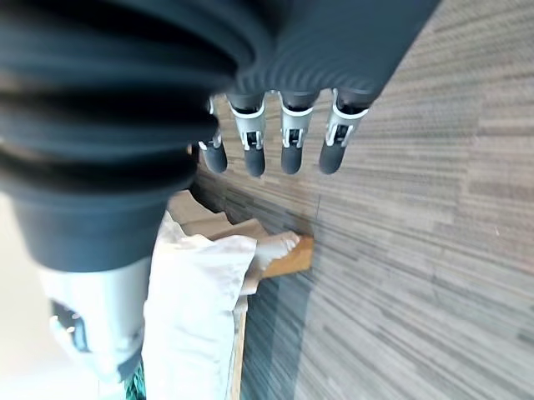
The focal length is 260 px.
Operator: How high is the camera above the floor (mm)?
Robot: about 681 mm
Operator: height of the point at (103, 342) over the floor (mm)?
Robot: about 675 mm
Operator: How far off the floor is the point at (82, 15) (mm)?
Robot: about 679 mm
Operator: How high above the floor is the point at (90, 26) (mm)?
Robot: about 677 mm
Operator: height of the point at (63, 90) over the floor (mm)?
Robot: about 682 mm
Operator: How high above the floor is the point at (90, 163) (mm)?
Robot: about 677 mm
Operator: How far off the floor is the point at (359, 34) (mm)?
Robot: about 617 mm
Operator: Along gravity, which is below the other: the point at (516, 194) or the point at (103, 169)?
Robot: the point at (516, 194)
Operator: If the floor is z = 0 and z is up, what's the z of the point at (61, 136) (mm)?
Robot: about 683 mm
